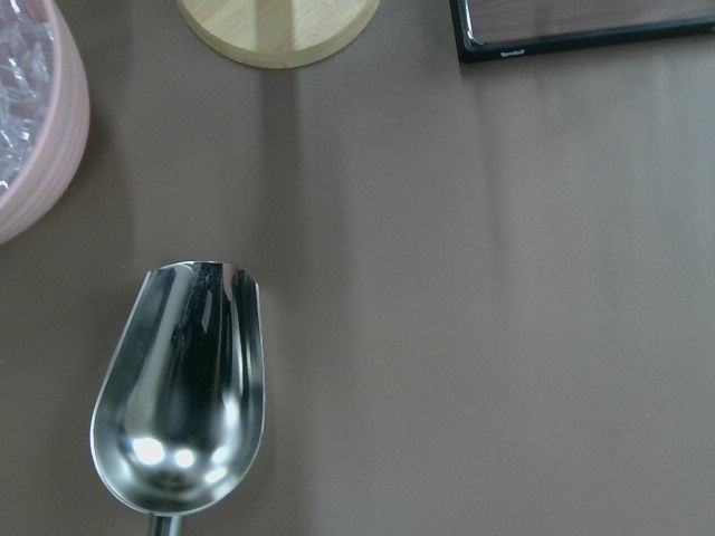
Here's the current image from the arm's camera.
Q1. need distance the point at (526, 78) to the point at (131, 377)
(in cm)
A1. Around 31.4 centimetres

Q2. Out of the point at (435, 170) and the point at (188, 433), which one is the farther away?
A2. The point at (435, 170)

Q3. Please report the distance between the lens and the point at (181, 109). (in cm)
A3. Around 34.4 centimetres

Q4. Please give distance of the point at (225, 395) from the point at (435, 170). (in cm)
A4. Around 19.4 centimetres

Q5. Estimate how far from the lens the point at (122, 421) is. (in cm)
A5. Around 29.1 centimetres

